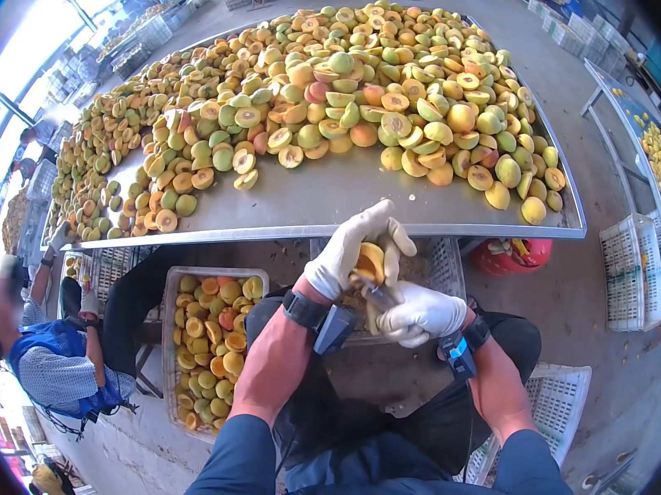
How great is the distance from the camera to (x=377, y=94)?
18.17 inches

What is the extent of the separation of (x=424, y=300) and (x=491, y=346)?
0.13 m

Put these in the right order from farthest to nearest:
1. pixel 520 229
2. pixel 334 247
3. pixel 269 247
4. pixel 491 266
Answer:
1. pixel 269 247
2. pixel 491 266
3. pixel 520 229
4. pixel 334 247

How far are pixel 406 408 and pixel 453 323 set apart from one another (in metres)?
0.60

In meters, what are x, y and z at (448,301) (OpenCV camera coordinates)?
(0.150, 0.068, 0.294)

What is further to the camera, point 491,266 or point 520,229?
point 491,266

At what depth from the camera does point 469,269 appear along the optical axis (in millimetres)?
751

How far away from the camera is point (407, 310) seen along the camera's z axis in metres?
0.29

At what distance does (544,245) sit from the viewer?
1.638 ft

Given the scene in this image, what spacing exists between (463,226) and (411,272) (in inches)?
16.46

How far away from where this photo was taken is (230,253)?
94.9 cm

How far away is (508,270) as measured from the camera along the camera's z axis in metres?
0.63

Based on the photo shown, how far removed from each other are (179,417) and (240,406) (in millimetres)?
558

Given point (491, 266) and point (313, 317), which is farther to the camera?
point (491, 266)

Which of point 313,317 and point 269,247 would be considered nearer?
point 313,317

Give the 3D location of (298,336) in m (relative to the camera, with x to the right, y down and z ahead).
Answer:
(-0.042, 0.113, 0.310)

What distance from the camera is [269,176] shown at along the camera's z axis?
0.56m

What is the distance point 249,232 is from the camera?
1.532ft

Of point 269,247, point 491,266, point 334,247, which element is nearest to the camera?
point 334,247

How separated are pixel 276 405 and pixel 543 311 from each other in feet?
3.25

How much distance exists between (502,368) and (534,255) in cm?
42.8

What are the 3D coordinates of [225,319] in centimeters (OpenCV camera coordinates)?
(-27.6, 18.8, 60.8)

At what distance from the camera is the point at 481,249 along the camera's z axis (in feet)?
2.25
